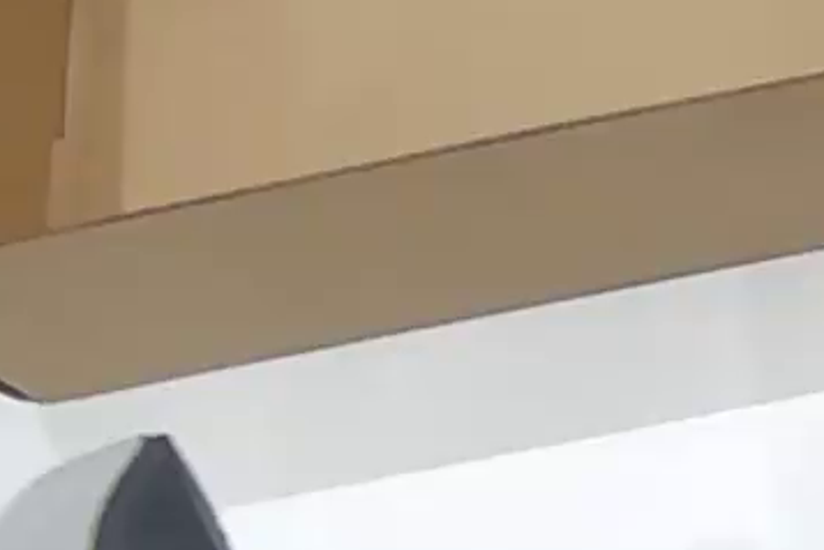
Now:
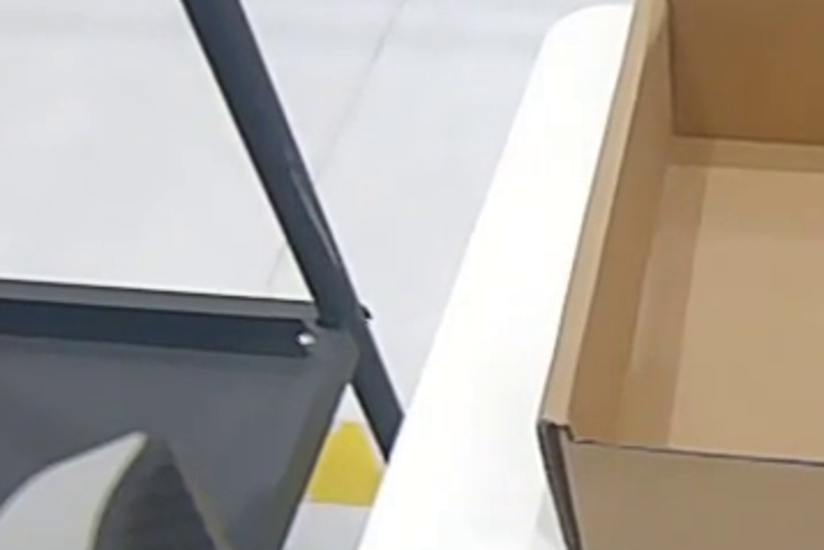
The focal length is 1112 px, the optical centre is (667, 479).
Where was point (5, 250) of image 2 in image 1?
out of view
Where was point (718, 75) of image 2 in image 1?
out of view
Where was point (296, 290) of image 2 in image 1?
out of view
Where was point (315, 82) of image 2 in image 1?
out of view
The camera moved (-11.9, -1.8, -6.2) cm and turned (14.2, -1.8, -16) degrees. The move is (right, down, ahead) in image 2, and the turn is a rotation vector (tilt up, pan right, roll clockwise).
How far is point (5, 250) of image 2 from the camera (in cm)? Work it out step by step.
Same point in image 1: out of view, so can't triangulate
Estimated depth ≈ 126.1 cm
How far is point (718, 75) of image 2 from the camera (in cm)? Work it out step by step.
Same point in image 1: out of view, so can't triangulate
Estimated depth ≈ 42.4 cm
